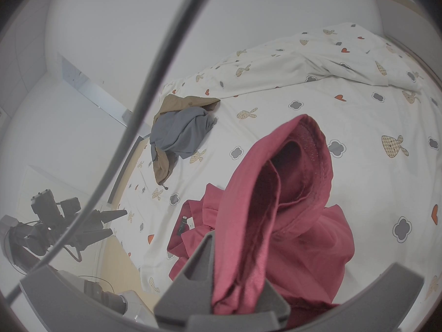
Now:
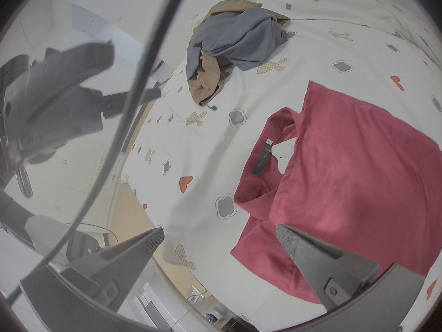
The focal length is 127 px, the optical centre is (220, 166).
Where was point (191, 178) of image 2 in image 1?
[153, 235]
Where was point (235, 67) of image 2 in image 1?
[179, 156]
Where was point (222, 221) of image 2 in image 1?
[168, 261]
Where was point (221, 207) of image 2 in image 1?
[167, 253]
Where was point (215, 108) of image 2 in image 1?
[167, 188]
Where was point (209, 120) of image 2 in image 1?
[163, 197]
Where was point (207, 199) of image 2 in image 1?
[161, 248]
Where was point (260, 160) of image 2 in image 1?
[180, 227]
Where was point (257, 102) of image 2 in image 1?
[185, 188]
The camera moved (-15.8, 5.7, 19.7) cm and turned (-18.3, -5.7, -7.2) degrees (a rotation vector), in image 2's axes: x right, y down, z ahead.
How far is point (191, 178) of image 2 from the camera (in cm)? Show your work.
In image 1: (153, 235)
Lens distortion: too large to triangulate
Depth by eye ≈ 28.8 cm
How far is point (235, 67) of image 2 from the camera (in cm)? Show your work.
In image 1: (179, 156)
Lens distortion: too large to triangulate
Depth by eye ≈ 32.7 cm
